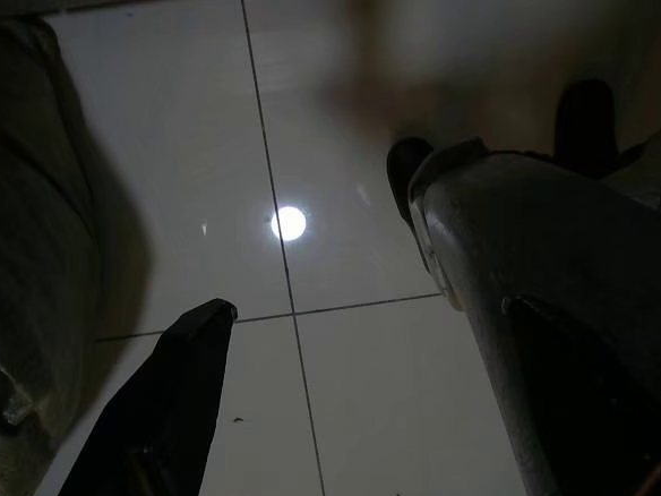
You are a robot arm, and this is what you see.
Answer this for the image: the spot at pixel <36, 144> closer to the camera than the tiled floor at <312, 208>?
yes
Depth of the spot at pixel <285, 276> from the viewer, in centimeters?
That's 61.8 centimeters.
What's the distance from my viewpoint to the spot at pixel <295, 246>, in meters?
It's roughly 0.611 meters from the lens.
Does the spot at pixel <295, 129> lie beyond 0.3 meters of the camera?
yes
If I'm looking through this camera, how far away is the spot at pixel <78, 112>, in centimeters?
Approximately 54.7 centimeters.
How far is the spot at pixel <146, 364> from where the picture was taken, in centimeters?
It's roughly 8.1 centimeters from the lens.
